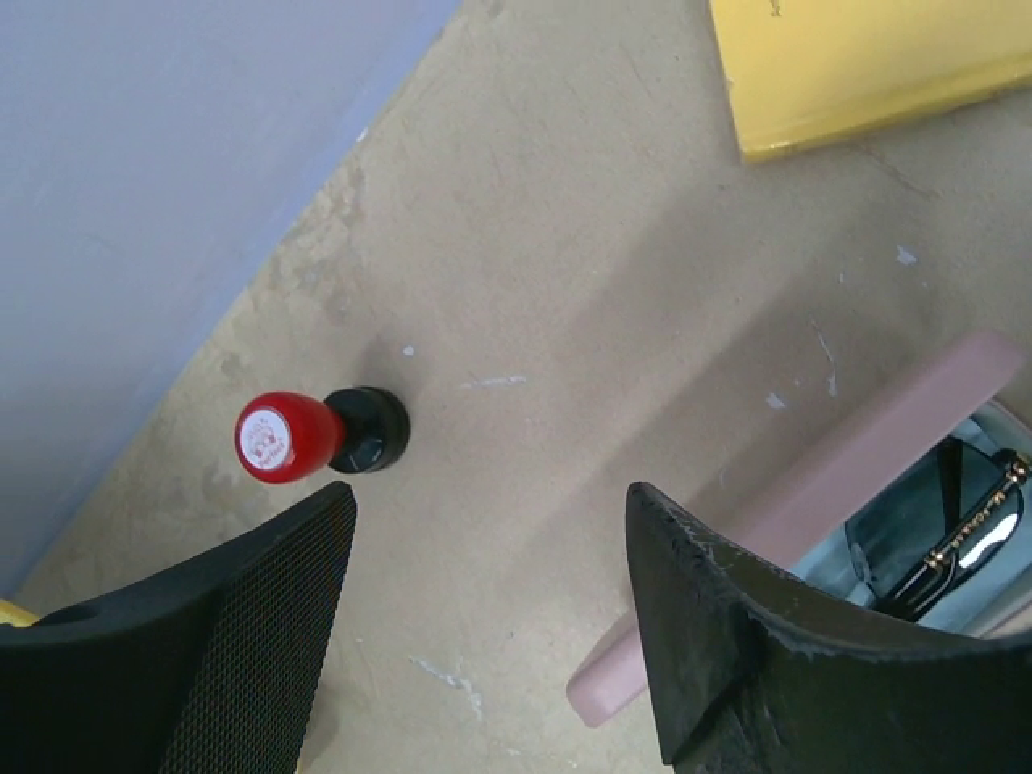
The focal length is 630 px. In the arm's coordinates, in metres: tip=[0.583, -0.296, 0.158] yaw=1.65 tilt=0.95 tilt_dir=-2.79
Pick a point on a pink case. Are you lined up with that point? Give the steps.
Pink case: at (911, 415)
Where the gripper would land if lowered vertically: (607, 471)
Error right in the image ~ 0.098 m
Error up in the image ~ 0.019 m
Image right, in the arm's axes = (cos(yaw), sin(yaw)) = (cos(1.65), sin(1.65)) = (-0.079, 0.997)
Image up, in the arm's axes = (-sin(yaw), cos(yaw)) = (-0.997, -0.079)
Move = error right * image right + error up * image up = 0.098 * (-0.079, 0.997) + 0.019 * (-0.997, -0.079) = (-0.027, 0.096) m
Target = tip + move = (0.583, -0.296) + (-0.027, 0.096) = (0.556, -0.200) m
Length of the move = sqrt((-0.027)**2 + 0.096**2) = 0.100 m
Lined up (within 0.02 m)? 0.100 >= 0.02, so no
